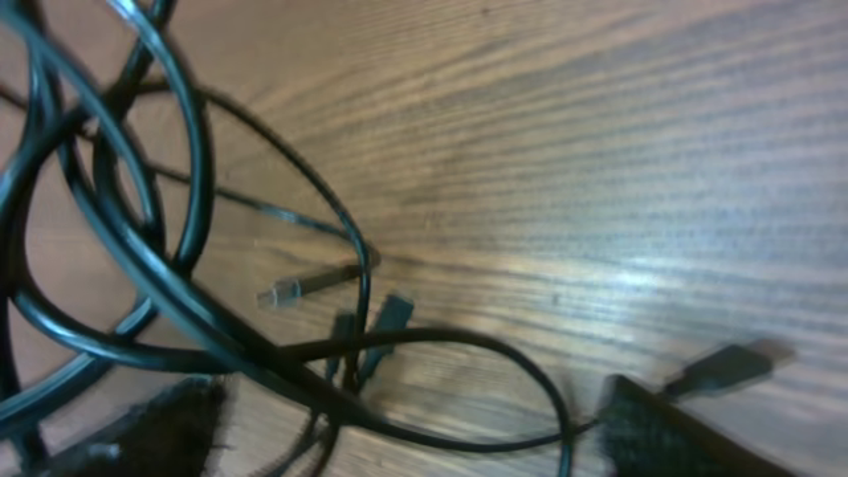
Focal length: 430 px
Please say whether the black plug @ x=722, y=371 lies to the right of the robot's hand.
Yes.
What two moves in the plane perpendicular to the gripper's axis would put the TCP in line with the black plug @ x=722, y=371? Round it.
Right 5 in, down 2 in.
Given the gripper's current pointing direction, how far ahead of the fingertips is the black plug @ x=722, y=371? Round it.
2 in.
